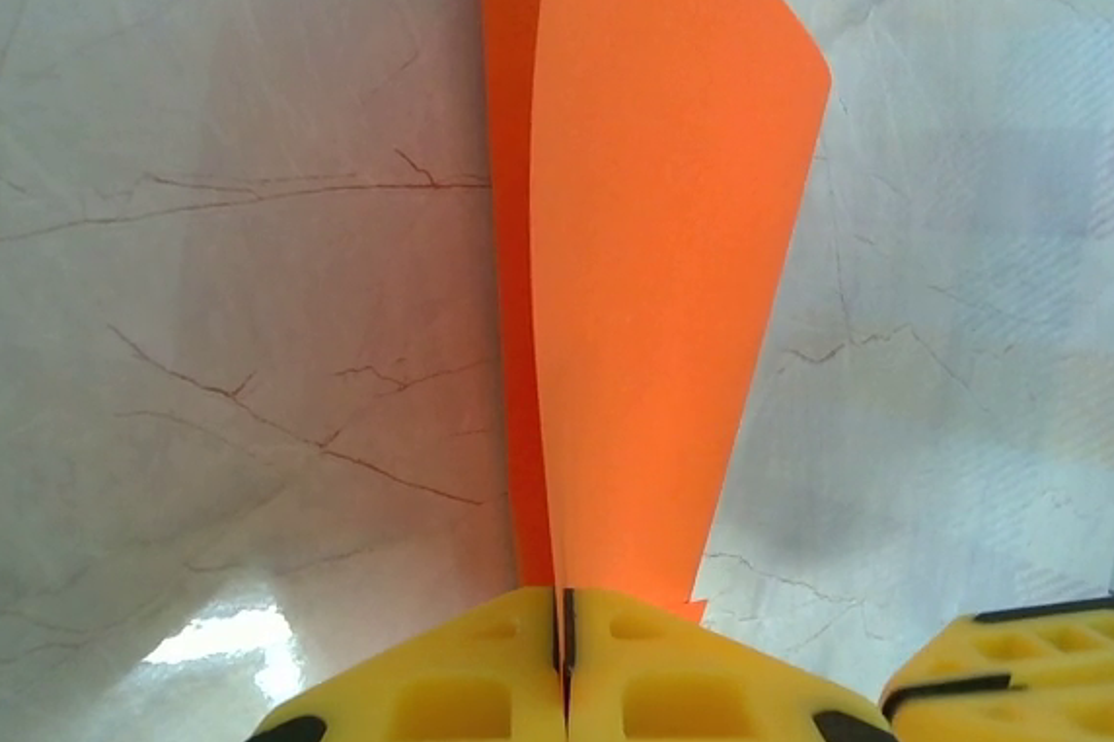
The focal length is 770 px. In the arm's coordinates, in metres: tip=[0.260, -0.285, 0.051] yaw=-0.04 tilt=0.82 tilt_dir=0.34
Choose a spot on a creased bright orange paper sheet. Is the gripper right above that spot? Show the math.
Creased bright orange paper sheet: pixel (680, 86)
Going straight down, the gripper lands at: (409, 548)
Gap right in the picture: about 0.058 m
Gap up in the picture: about 0.072 m
Picture right, in the arm's axes = (cos(yaw), sin(yaw)) = (cos(-0.04), sin(-0.04)) = (0.999, -0.040)
Picture up, in the arm's axes = (-sin(yaw), cos(yaw)) = (0.040, 0.999)
Move = gap right * picture right + gap up * picture up = 0.058 * (0.999, -0.040) + 0.072 * (0.040, 0.999) = (0.061, 0.070) m
New position = tip + move = (0.260, -0.285) + (0.061, 0.070) = (0.321, -0.215) m
Distance to move = sqrt(0.061^2 + 0.070^2) = 0.093 m
Lined up (within 0.02 m)? 0.093 >= 0.02, so no
